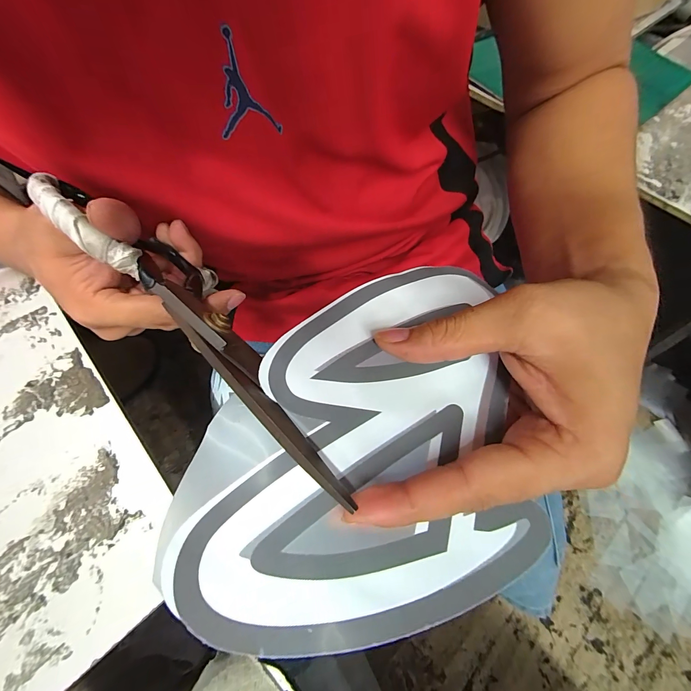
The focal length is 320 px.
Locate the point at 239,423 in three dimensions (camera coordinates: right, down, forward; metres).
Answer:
(-0.048, 0.035, 0.144)

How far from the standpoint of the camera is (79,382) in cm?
22.2

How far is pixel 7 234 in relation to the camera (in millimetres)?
197

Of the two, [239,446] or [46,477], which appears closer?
[239,446]

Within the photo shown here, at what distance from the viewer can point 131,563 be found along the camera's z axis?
0.18m

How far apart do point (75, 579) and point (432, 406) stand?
212 mm

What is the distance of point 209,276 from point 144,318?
5.8 cm

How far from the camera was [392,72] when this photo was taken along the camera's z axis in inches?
6.96

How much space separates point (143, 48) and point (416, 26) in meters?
0.14

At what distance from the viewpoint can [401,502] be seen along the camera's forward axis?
0.372 feet

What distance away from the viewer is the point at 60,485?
0.19 metres

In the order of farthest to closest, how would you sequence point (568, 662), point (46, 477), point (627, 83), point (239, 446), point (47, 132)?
point (568, 662)
point (627, 83)
point (46, 477)
point (47, 132)
point (239, 446)

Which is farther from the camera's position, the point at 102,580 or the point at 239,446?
the point at 102,580

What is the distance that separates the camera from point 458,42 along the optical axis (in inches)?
6.83

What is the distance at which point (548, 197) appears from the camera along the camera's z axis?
0.713 ft

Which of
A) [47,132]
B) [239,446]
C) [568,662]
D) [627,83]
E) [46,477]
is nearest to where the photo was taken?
[239,446]

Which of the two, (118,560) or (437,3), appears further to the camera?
(118,560)

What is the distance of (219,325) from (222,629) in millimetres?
117

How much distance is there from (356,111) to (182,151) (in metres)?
0.12

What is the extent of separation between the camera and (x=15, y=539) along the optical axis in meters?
0.18

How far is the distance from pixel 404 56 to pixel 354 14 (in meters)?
0.03

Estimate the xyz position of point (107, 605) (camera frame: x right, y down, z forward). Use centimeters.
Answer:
(-12.6, 13.7, 16.8)

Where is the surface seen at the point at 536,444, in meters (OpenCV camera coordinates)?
(0.068, 0.035, 0.114)
